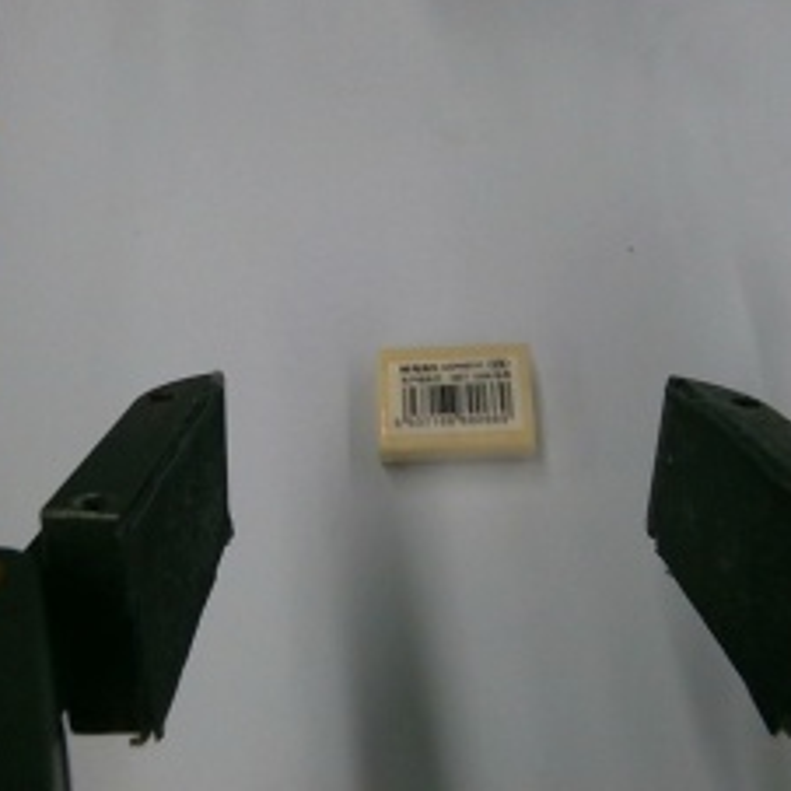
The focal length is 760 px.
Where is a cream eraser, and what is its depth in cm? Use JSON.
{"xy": [456, 414], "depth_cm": 15.7}
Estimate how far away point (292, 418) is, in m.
0.17
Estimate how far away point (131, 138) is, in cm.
20.3
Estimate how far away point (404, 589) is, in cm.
15.8
